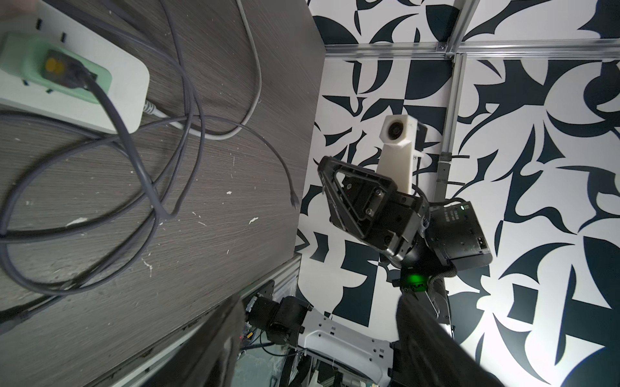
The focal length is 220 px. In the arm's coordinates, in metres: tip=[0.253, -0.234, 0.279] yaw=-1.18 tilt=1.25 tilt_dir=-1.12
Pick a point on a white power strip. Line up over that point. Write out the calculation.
White power strip: pixel (74, 106)
Going straight down, the gripper lands at: (1, 210)
Offset right in the picture: about 0.055 m
Offset up in the picture: about 0.069 m
Picture right, in the arm's axes = (cos(yaw), sin(yaw)) = (cos(-1.18), sin(-1.18)) = (0.381, -0.925)
Picture up, in the arm's axes = (-sin(yaw), cos(yaw)) = (0.925, 0.381)
Move = offset right * picture right + offset up * picture up = 0.055 * (0.381, -0.925) + 0.069 * (0.925, 0.381) = (0.085, -0.025) m
New position = tip + move = (0.253, -0.234) + (0.085, -0.025) = (0.338, -0.259) m
Length of the move = sqrt(0.085^2 + (-0.025)^2) = 0.089 m
Lined up already (within 0.02 m)? 0.089 >= 0.02, so no
